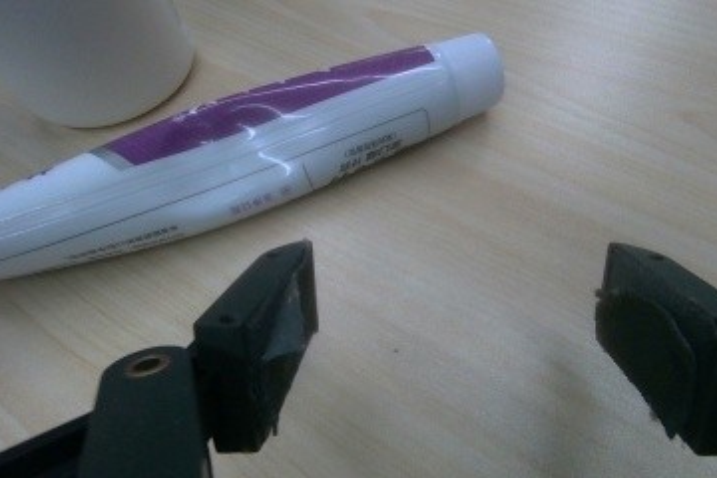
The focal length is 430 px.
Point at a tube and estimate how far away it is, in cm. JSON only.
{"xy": [243, 170], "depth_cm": 13.4}
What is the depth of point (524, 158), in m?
0.159
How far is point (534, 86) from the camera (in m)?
0.178
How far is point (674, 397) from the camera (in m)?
0.070
